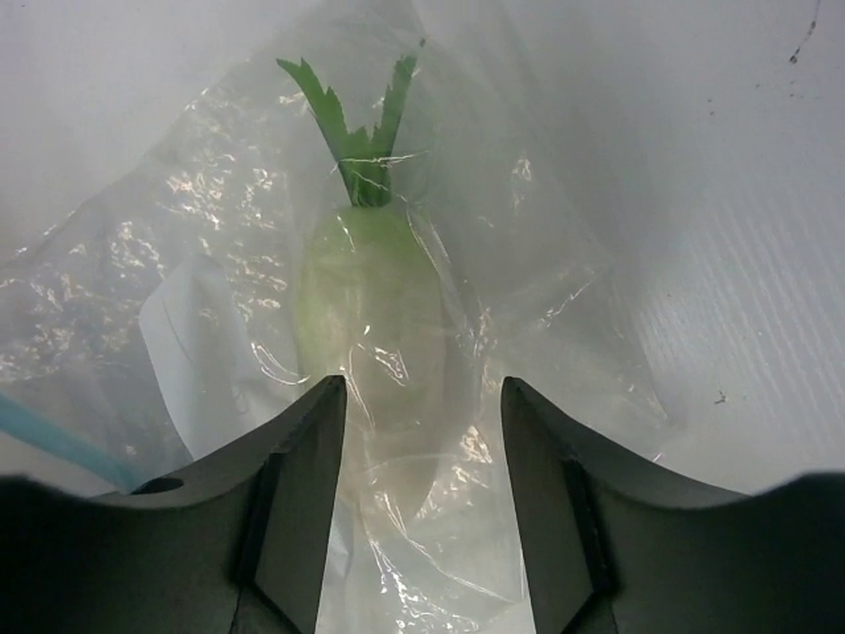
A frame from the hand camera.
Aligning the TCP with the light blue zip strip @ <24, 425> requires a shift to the left.
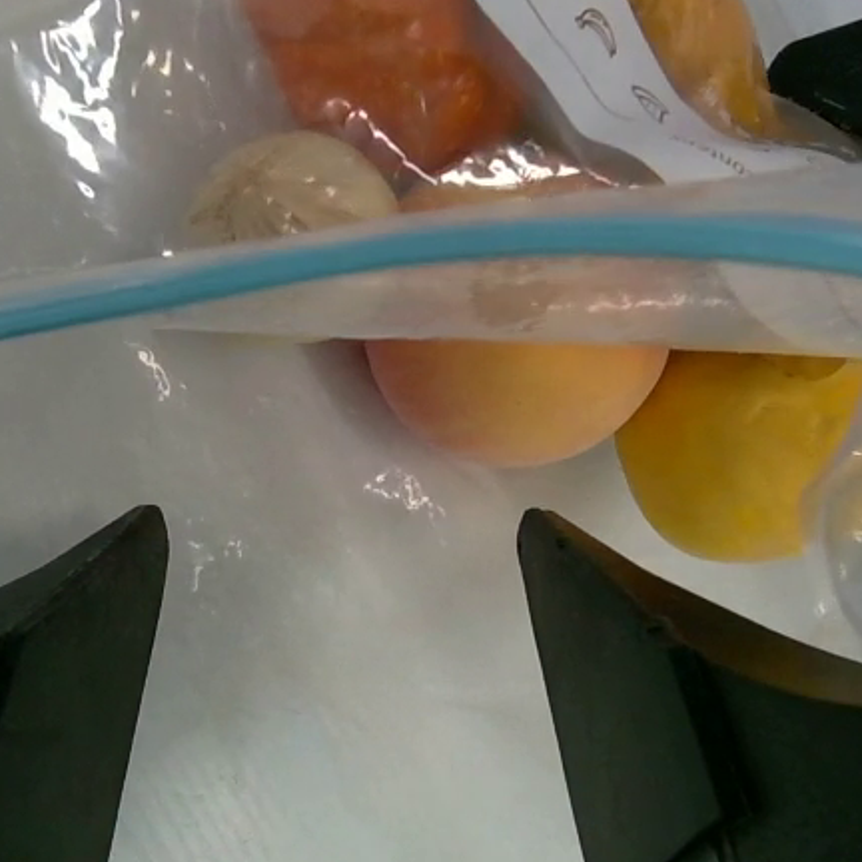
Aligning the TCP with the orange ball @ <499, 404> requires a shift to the right.
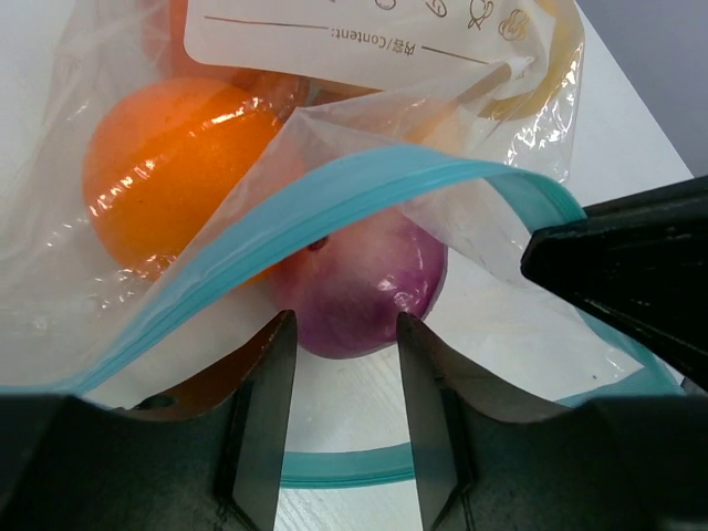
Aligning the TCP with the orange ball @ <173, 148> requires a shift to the left.
